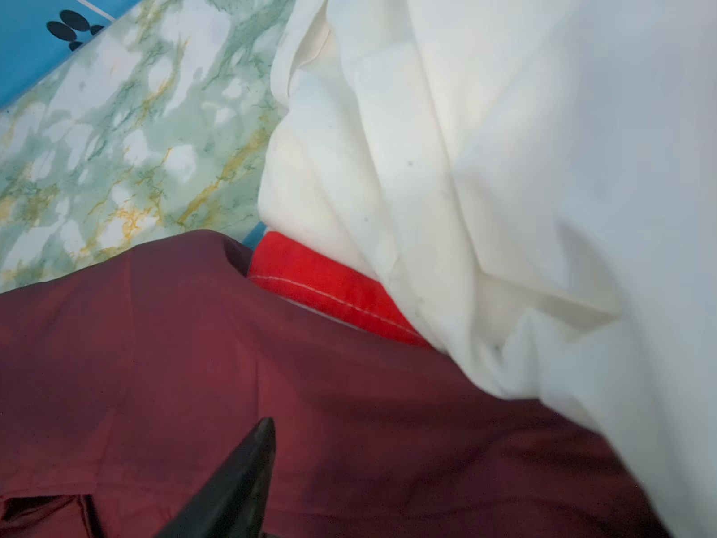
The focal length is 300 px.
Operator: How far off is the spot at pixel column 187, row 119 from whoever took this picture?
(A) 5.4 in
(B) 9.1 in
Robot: B
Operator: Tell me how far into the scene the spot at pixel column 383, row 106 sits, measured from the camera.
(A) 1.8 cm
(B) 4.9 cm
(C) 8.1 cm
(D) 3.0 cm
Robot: C
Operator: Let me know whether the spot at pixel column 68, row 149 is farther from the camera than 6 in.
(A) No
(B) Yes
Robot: B
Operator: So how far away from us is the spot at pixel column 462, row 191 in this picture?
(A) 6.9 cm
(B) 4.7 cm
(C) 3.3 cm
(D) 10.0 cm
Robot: A
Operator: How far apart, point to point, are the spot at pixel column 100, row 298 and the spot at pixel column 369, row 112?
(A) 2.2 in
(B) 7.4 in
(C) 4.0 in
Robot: B
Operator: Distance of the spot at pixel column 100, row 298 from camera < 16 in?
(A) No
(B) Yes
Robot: B
